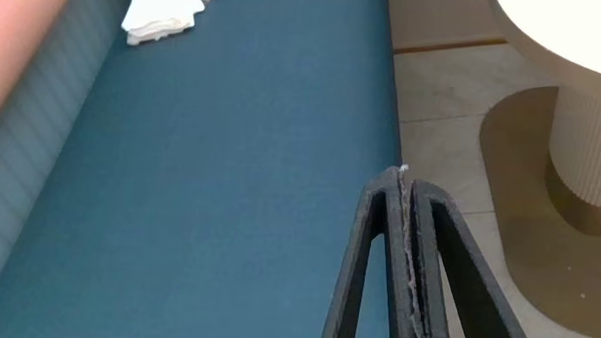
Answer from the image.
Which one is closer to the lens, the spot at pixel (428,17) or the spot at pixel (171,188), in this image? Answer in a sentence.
In the depth comparison of the spot at pixel (428,17) and the spot at pixel (171,188), the closer one is the spot at pixel (171,188).
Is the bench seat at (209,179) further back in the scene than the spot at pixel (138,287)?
Yes.
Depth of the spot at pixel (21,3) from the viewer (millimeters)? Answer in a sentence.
The spot at pixel (21,3) lies at roughly 815 mm from the camera.
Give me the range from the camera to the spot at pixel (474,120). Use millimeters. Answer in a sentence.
From the viewpoint of this photo, the spot at pixel (474,120) is 1427 mm away.
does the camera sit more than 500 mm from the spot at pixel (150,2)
Yes.
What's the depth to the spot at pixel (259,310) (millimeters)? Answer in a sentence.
Seen from the camera, the spot at pixel (259,310) lies at a depth of 618 mm.
